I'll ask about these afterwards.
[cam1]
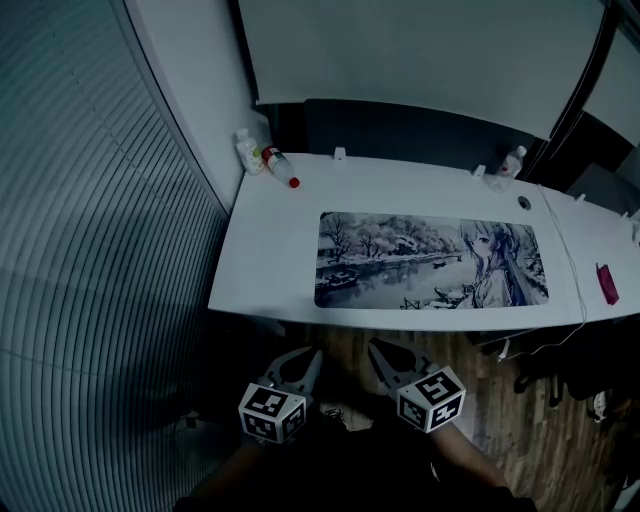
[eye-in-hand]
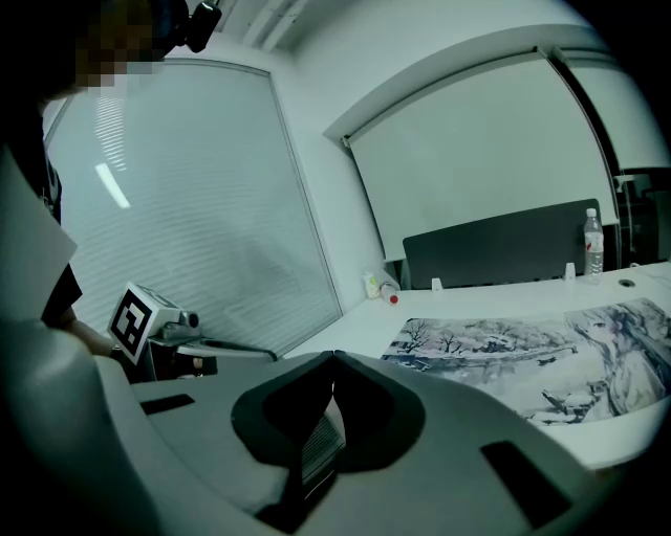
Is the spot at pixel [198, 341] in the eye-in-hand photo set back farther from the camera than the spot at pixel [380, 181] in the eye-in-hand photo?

no

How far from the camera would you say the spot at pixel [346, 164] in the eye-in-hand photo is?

88.8 cm

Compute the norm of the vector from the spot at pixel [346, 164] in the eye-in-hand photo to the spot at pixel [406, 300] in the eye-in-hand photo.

86.5 cm

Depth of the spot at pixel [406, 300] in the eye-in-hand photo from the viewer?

62.8 cm

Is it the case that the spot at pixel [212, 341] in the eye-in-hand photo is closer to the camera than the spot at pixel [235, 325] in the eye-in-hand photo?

yes

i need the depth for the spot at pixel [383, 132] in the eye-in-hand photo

69.3 cm

